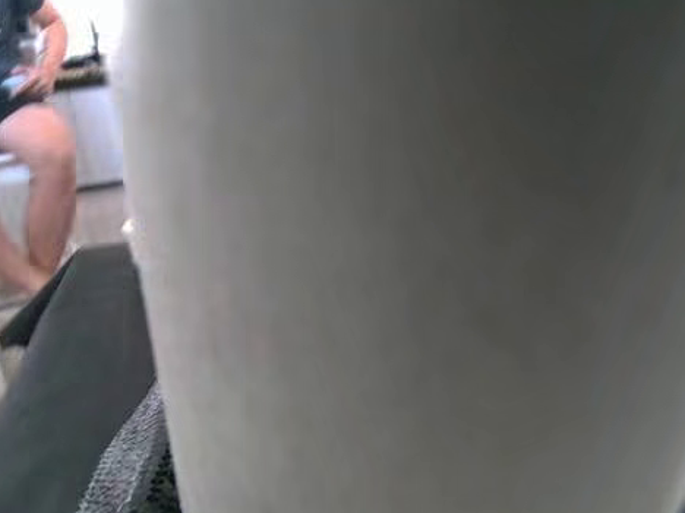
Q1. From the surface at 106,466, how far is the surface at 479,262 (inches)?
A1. Around 2 inches.

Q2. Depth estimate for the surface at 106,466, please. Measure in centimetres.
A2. I'd say 6 centimetres.

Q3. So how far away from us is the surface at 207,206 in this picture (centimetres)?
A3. Roughly 5 centimetres from the viewpoint.

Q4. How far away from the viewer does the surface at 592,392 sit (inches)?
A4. Its depth is about 2 inches.

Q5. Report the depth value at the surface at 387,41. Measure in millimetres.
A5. That's 40 millimetres.

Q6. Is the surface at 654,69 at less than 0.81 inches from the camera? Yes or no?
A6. No.

